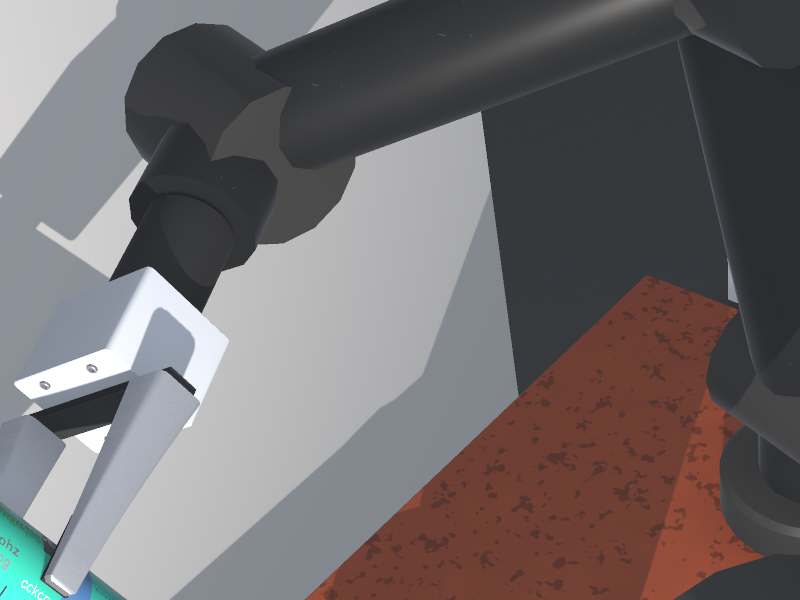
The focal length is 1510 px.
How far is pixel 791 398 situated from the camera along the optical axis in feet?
2.834

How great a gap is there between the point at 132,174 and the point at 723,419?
0.431m

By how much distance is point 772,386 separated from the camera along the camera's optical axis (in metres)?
0.868

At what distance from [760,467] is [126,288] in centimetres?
44.9

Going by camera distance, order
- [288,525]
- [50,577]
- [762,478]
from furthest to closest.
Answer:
1. [288,525]
2. [762,478]
3. [50,577]

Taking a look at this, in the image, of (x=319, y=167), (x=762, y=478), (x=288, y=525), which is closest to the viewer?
(x=319, y=167)

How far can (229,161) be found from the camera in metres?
0.743

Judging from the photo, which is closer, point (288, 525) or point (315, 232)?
point (315, 232)

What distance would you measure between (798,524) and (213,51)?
0.446 m

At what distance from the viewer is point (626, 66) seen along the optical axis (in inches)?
110.48

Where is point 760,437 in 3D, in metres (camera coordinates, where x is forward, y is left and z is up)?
(0.926, -0.221, -0.084)

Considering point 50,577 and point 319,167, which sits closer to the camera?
point 50,577

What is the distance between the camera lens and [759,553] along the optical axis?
0.935 metres

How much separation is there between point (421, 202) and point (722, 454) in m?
0.342

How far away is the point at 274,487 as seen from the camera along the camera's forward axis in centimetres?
117.1

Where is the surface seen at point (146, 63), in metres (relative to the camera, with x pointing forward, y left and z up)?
(0.799, 0.134, 0.125)

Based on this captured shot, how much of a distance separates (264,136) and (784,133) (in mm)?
253

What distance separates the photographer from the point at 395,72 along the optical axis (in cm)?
72.3

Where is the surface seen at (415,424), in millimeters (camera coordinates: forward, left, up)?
(1291, -13, -106)

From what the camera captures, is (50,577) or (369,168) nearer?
(50,577)

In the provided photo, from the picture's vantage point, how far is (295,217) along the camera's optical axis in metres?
0.787

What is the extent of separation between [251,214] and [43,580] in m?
0.224

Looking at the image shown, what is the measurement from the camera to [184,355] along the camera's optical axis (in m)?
0.683
